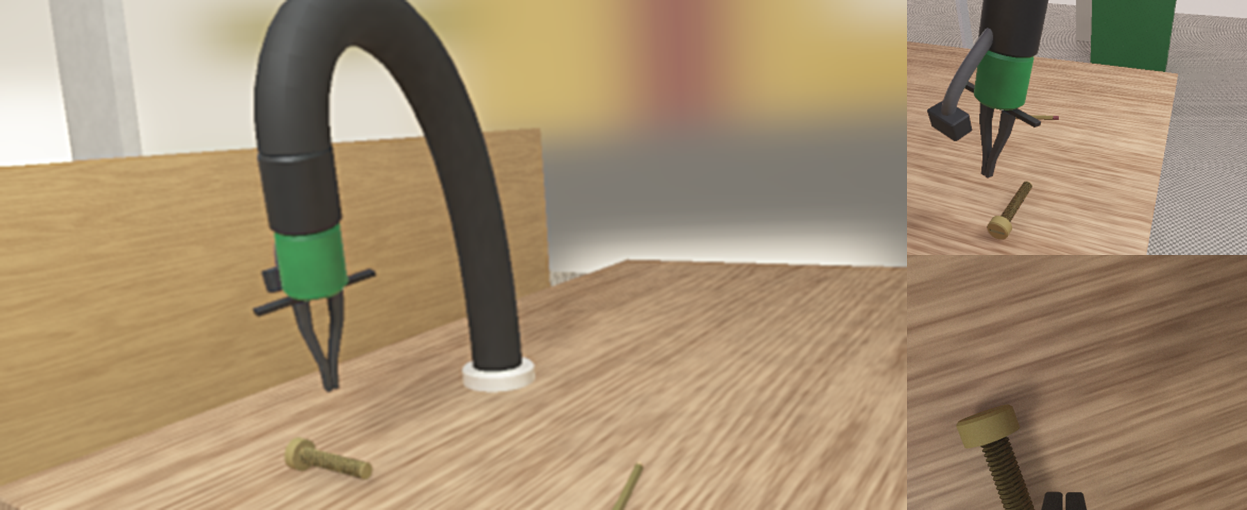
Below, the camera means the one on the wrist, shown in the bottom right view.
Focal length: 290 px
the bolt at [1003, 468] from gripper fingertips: 0.06m
